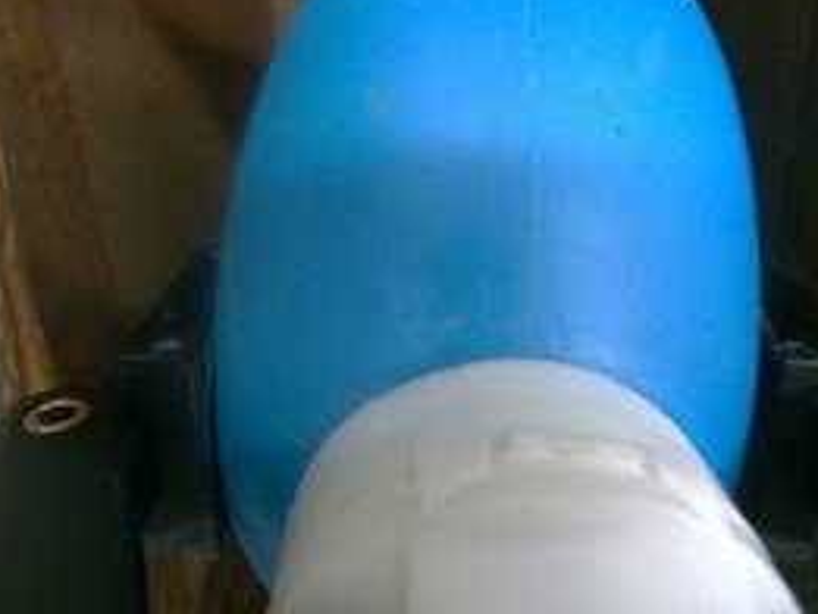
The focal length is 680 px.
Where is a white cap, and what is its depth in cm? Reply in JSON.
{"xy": [509, 493], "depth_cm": 5.0}
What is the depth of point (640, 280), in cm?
6.3
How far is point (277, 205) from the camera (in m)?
0.068
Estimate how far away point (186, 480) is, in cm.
7.4
